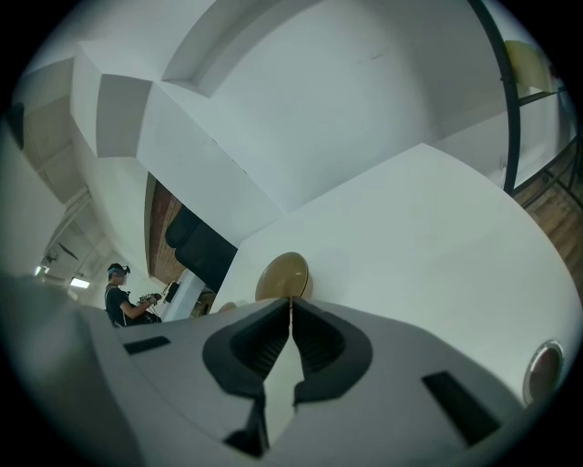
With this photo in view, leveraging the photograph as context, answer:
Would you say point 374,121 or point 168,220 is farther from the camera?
point 168,220

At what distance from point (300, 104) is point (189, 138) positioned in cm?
36.6

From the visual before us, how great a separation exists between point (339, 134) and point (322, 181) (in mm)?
144

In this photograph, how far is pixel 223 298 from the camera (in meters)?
0.41

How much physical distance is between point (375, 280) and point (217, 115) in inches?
21.64

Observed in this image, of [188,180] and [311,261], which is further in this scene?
[188,180]

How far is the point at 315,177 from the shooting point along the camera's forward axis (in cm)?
40.7

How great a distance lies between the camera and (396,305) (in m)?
0.13

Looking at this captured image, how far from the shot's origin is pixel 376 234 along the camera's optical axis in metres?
0.21

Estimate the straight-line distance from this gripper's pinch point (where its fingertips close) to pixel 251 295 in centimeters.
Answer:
26.4

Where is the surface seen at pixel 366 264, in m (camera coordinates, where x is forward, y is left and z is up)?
(0.195, -0.116, -0.053)

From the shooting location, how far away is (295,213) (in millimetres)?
467

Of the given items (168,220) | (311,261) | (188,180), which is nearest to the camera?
(311,261)

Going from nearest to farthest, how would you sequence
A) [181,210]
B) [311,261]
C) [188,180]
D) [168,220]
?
[311,261] → [188,180] → [181,210] → [168,220]

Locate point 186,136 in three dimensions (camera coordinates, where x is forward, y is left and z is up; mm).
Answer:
(340, 353, 317)

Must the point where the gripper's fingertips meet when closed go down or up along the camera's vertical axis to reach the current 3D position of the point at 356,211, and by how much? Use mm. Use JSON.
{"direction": "up", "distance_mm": 96}

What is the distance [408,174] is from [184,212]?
104.4cm

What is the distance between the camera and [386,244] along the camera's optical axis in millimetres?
191

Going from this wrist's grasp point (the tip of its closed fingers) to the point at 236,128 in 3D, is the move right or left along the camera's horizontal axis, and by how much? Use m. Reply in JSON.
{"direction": "left", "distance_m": 0.152}

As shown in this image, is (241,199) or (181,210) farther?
(181,210)

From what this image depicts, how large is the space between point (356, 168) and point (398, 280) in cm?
33.7

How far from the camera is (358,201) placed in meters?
0.30

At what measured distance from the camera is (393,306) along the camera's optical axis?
0.438 ft

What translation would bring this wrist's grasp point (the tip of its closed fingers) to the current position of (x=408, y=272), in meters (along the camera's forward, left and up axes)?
(0.039, -0.160, -0.001)

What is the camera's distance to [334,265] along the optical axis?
23.4cm

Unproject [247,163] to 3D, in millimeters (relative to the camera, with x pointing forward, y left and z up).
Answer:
(400, 140, 213)

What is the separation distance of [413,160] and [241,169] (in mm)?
485
